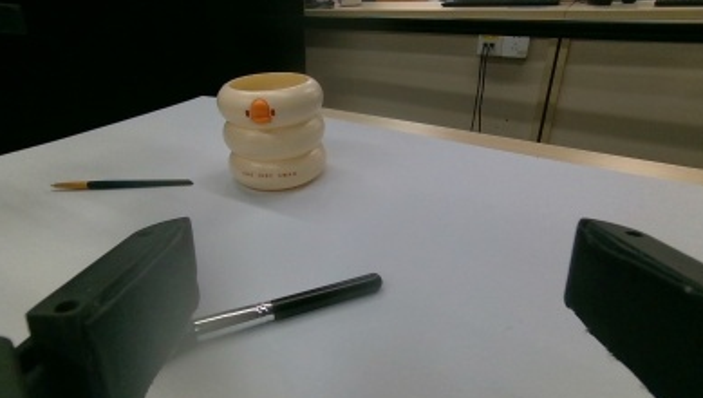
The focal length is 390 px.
Q1. Would you say point x=384, y=113 or point x=514, y=80 is farther from the camera? Tell me briefly.
A1. As for point x=384, y=113 and point x=514, y=80, the farther away is point x=384, y=113.

Q2. Between point x=459, y=395 and point x=512, y=351, what's the distance in mm? Tell me briefly.
A2. Measured point to point, point x=459, y=395 and point x=512, y=351 are 43 mm apart.

Q3. Give me the range from the camera to point x=512, y=351. Measure in mm. Tell me briefly.
A3. Point x=512, y=351 sits 216 mm from the camera.

Q4. Distance of point x=530, y=33 from the lens in mm? Tell me briefly.
A4. The range from the camera to point x=530, y=33 is 1033 mm.

